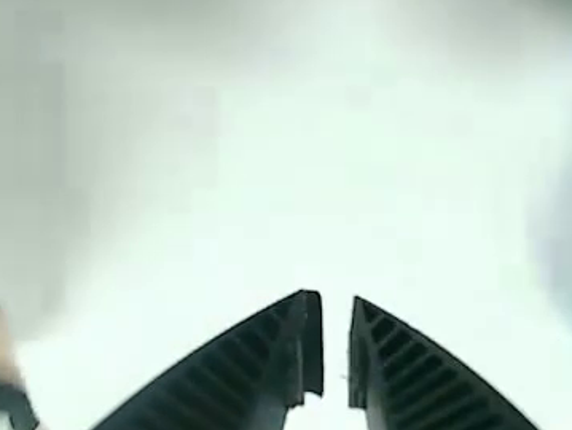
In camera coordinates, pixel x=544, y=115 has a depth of 15 cm.
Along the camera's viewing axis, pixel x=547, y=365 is 18 cm out.
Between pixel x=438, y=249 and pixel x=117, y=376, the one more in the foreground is pixel x=438, y=249.
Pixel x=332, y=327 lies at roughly 19 cm from the camera.
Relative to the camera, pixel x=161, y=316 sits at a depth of 20 cm.
